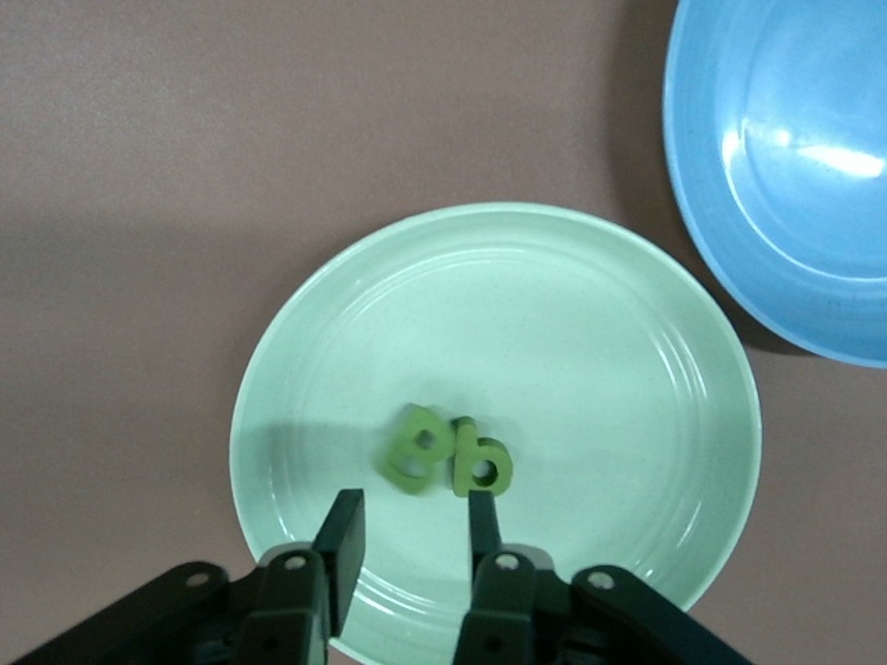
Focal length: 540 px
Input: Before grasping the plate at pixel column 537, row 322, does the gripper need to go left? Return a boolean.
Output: false
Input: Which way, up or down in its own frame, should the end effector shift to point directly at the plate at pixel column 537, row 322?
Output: up
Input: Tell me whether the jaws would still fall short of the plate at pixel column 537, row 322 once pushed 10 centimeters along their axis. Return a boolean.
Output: false
